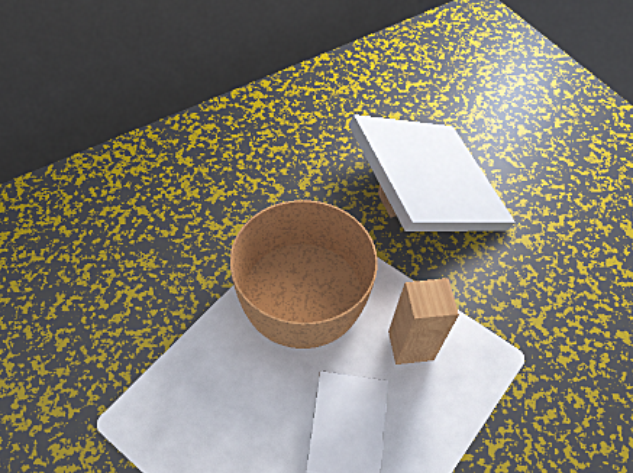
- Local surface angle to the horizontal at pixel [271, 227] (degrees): 85
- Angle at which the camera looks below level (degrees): 55
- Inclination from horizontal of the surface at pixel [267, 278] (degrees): 0
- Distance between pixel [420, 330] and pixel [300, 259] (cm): 19.6
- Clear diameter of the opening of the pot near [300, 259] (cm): 15.3
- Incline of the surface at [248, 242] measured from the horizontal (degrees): 86
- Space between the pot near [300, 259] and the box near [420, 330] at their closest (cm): 3.1
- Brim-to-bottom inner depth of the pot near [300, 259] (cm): 7.4
